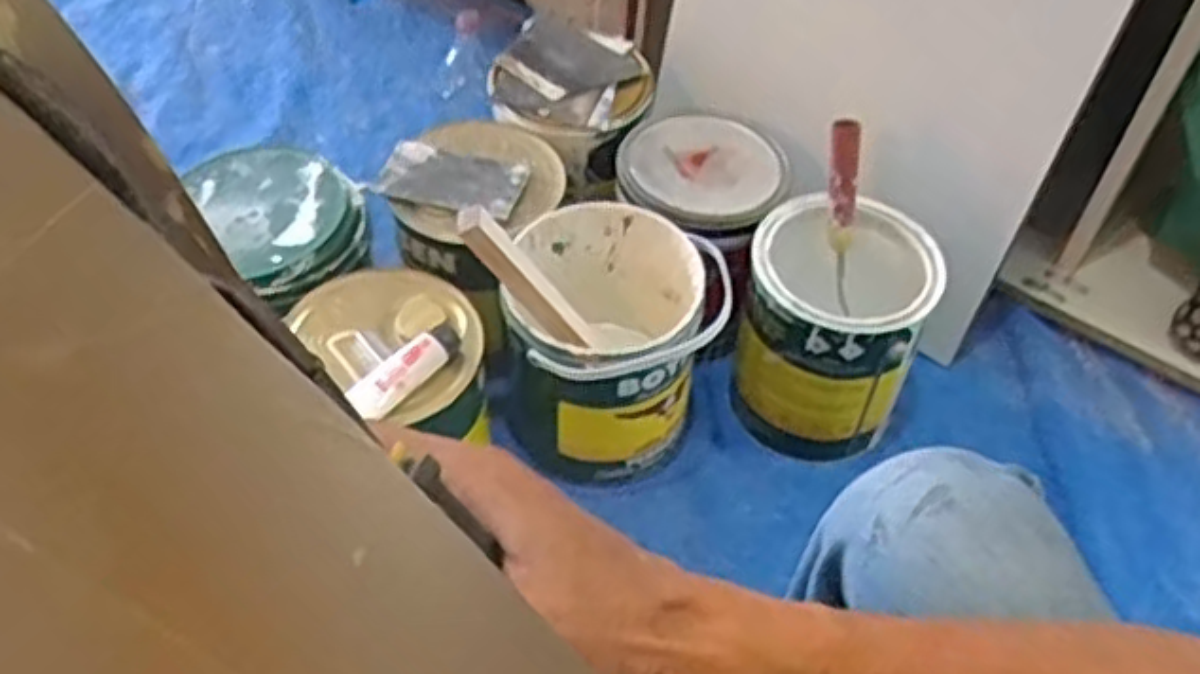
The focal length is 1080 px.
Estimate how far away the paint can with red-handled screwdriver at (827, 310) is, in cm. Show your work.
Opposite edges: (860, 121), (737, 412)
True size parallel to the image plane ≈ 28.5 cm
Apparent size = √((860 − 737)² + (412 − 121)²) = 316 px
Depth = focal length × true size / apparent size = 1080 × 28.5 / 316 = 97.4 cm
